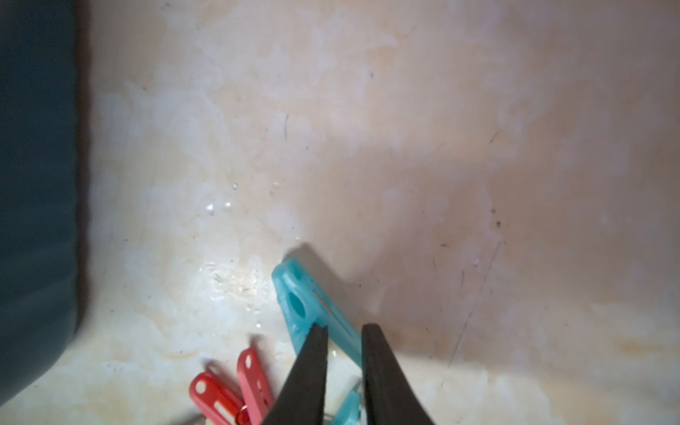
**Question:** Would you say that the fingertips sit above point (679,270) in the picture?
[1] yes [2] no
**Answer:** [2]

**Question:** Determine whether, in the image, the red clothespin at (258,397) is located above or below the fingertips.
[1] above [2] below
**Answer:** [2]

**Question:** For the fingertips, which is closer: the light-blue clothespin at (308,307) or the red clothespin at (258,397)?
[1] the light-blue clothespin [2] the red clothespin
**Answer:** [1]

